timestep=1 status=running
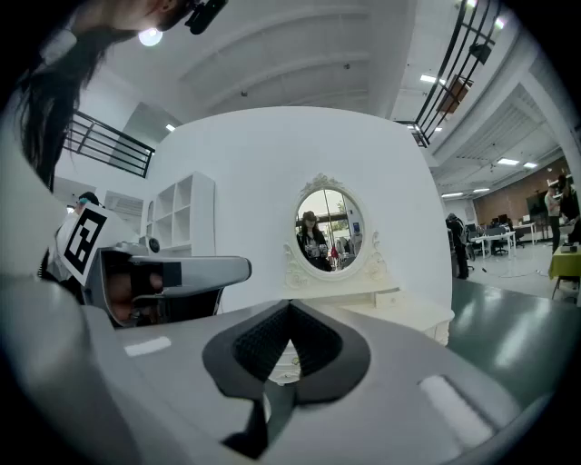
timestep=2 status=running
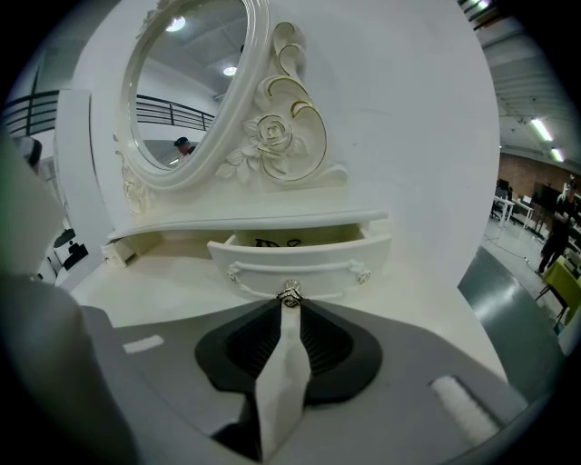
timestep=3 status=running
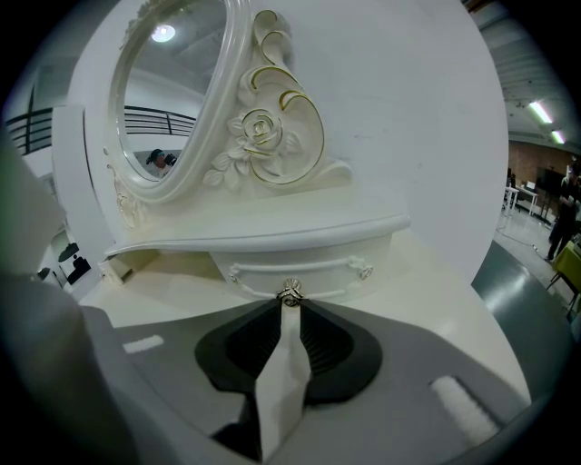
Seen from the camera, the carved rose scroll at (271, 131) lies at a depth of 6.0 inches.
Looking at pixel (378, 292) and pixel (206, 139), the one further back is pixel (206, 139).
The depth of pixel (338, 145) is 6.5 inches.
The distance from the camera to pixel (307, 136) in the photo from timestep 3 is 6.3 inches.
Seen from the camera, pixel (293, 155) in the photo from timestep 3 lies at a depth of 6.9 inches.
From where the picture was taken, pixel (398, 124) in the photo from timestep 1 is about 31.9 inches away.
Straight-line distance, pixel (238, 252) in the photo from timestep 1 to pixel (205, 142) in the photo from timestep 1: 57.4 inches.
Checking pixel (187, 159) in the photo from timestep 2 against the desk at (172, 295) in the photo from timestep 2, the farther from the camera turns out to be pixel (187, 159) in the photo from timestep 2.
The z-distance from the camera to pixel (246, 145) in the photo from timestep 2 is 8.3 inches.
